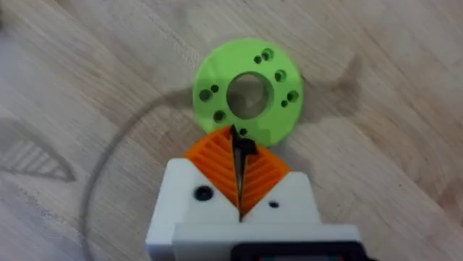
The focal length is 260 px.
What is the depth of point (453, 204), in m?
0.249
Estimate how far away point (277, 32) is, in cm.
22.3
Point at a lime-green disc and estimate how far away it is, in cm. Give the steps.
Location: (216, 72)
Opposite edges: (195, 77), (302, 101)
Apparent size = √((302 - 195)² + (101 - 77)²) = 110 px
Actual size ≈ 9.0 cm
Depth = focal length × actual size / apparent size = 260 × 9.0 / 110 = 21.3 cm
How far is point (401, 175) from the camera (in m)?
0.243
